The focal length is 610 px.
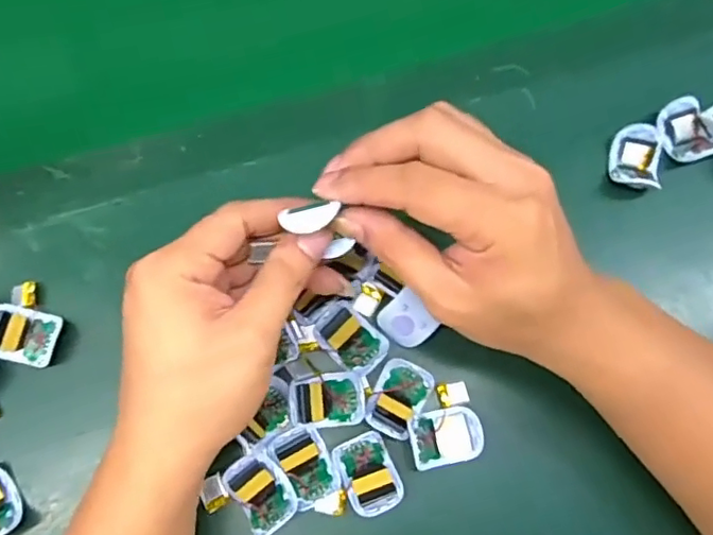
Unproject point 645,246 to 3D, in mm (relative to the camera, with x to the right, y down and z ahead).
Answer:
(206, -15, 438)

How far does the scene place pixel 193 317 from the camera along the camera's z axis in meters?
0.263

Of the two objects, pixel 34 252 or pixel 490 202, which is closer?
pixel 490 202

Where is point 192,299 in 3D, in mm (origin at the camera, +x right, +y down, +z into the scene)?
(-71, 14, 265)

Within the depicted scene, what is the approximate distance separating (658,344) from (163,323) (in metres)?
0.230

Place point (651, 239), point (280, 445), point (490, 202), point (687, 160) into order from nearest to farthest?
point (490, 202), point (280, 445), point (687, 160), point (651, 239)

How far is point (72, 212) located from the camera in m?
0.376

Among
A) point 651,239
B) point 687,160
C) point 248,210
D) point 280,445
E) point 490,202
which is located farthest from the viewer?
point 651,239

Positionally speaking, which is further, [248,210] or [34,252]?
[34,252]

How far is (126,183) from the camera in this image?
0.402 meters

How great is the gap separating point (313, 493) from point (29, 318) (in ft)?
0.639

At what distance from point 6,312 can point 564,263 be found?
1.006 feet

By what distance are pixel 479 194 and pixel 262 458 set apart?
19.3 centimetres

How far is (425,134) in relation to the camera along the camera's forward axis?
26.6cm

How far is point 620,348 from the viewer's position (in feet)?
0.964

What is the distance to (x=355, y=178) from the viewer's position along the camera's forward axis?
10.38 inches

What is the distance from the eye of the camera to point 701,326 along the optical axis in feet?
1.271

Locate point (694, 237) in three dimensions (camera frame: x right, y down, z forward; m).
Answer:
(0.229, -0.020, 0.416)

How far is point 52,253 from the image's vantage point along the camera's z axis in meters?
0.376

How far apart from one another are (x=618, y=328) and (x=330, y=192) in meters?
0.151

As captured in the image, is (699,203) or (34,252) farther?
(699,203)

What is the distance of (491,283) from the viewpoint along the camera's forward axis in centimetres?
26.7

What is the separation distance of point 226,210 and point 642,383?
0.215 metres
